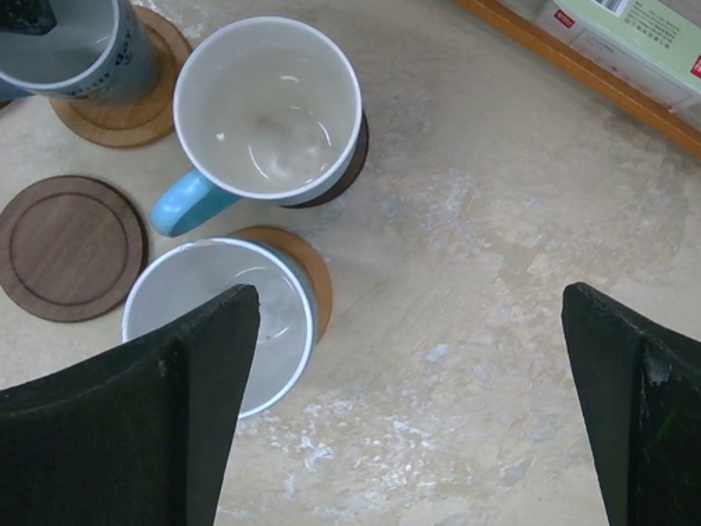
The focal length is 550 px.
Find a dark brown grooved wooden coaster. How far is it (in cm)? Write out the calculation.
Pixel: (68, 245)
Opposite edges: (69, 176), (69, 320)
Size in the image = 320 − 176 = 144 px
Real size ≈ 8.8 cm
Distance from the camera = focal length × real size / size in the image = 550 × 8.8 / 144 = 33.6 cm
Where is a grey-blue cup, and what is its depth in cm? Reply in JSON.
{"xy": [100, 61], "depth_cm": 25.1}
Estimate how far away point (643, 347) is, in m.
0.098
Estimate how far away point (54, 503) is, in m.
0.066
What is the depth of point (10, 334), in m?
0.331
